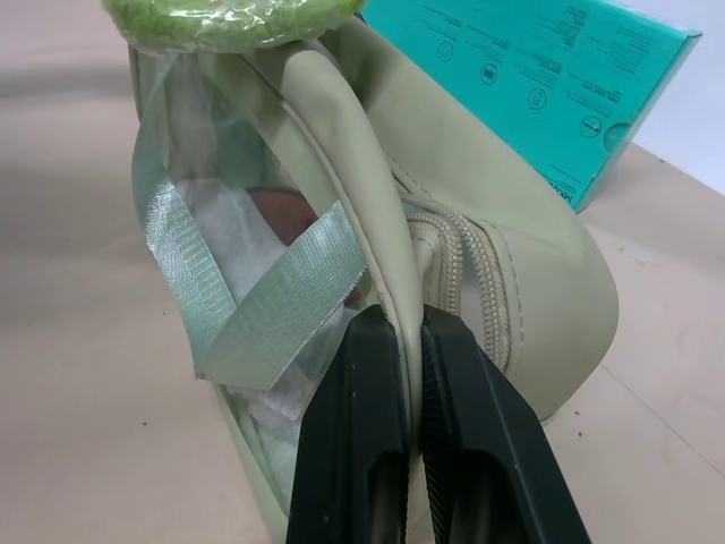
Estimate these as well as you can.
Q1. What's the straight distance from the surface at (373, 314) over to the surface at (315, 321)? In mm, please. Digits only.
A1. 22

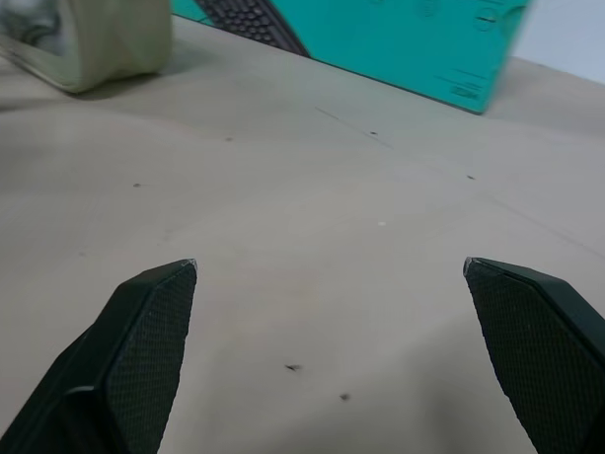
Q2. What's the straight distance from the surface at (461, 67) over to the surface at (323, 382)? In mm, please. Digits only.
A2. 331

